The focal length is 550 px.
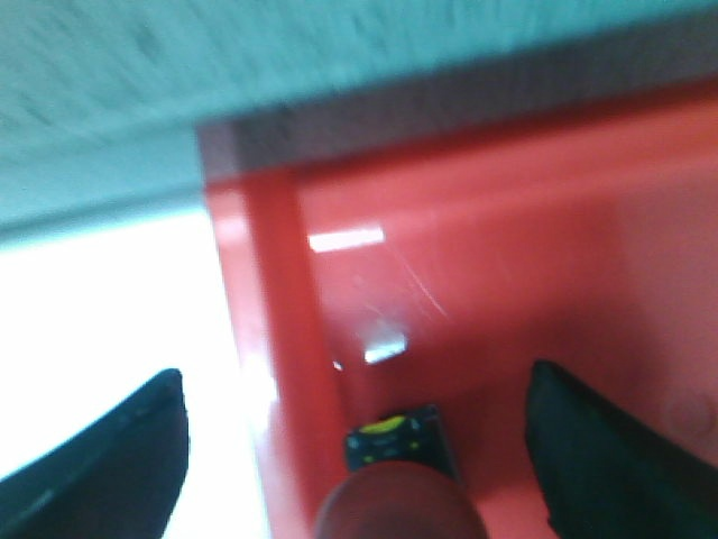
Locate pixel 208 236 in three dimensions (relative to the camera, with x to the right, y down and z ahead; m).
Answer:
(-0.054, -0.007, 0.203)

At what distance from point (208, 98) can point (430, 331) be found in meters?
0.115

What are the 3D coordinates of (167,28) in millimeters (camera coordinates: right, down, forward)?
(-36, -43, 106)

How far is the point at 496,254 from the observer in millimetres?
190

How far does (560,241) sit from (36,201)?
159 millimetres

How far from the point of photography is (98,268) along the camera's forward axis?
0.207 meters

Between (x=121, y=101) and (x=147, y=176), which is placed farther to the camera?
(x=147, y=176)

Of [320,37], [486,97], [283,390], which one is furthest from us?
[283,390]

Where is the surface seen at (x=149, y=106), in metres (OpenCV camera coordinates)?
(-0.040, -0.029, 0.107)

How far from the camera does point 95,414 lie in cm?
20.4

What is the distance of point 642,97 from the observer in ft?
0.584

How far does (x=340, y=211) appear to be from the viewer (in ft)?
0.640

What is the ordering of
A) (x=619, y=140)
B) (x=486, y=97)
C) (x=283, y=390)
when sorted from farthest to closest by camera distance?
(x=619, y=140)
(x=283, y=390)
(x=486, y=97)

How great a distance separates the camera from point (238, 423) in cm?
19.8

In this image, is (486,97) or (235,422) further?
(235,422)

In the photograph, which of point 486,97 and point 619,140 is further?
point 619,140

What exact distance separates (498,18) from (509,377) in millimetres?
123

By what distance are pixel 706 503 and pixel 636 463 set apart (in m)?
0.011

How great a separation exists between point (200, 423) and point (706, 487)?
0.546ft

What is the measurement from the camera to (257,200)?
0.174 metres

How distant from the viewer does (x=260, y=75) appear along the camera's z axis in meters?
0.105

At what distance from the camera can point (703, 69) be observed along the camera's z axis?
0.431 feet

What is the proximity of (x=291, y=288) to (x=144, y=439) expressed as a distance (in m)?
0.093
